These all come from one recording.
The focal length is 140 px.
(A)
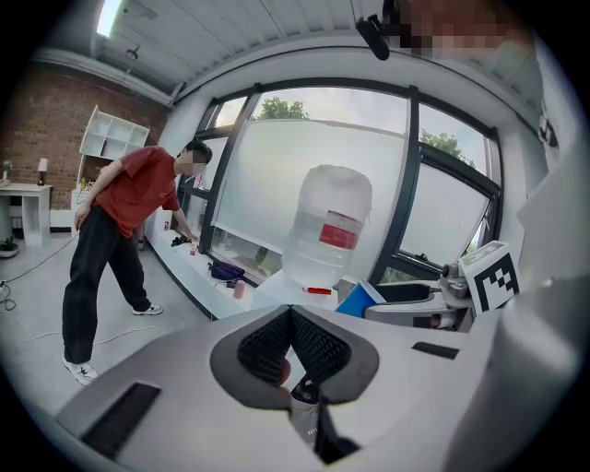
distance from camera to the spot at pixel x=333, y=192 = 40.5 centimetres.
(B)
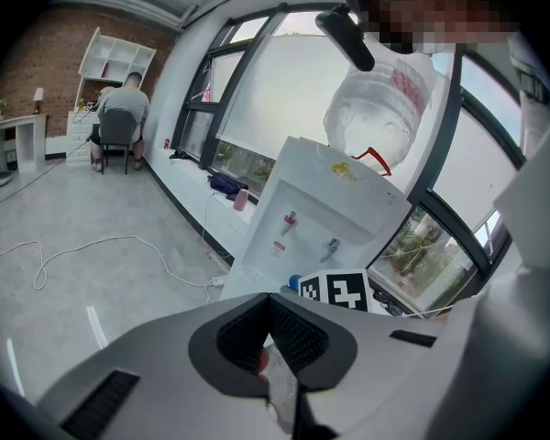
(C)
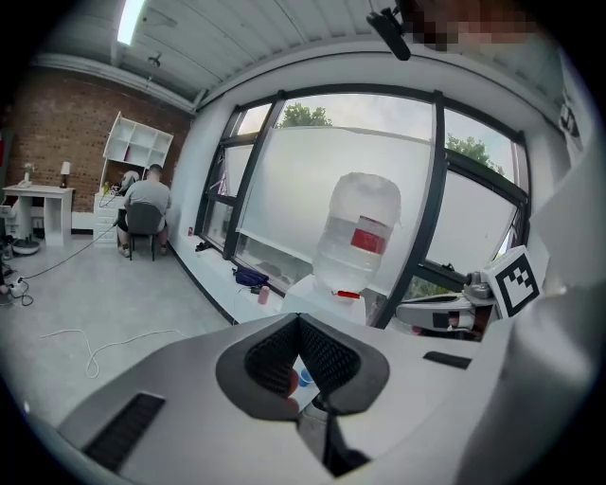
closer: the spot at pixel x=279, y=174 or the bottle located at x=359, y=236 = The bottle located at x=359, y=236.
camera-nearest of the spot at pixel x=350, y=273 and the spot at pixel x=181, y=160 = The spot at pixel x=350, y=273.
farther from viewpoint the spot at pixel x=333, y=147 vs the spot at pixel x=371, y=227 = The spot at pixel x=333, y=147.
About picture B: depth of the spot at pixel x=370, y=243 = 25.4 centimetres.
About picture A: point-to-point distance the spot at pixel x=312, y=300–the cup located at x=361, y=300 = 34.6 centimetres.
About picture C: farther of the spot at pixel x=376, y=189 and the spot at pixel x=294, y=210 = The spot at pixel x=294, y=210.
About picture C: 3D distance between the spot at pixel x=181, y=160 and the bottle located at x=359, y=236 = 315.0 centimetres.
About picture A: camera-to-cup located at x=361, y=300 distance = 16.3 centimetres.
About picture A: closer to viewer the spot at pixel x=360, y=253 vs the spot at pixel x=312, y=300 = The spot at pixel x=312, y=300.
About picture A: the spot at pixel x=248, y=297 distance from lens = 106.2 centimetres.
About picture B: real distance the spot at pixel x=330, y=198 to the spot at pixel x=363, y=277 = 16.1 centimetres.
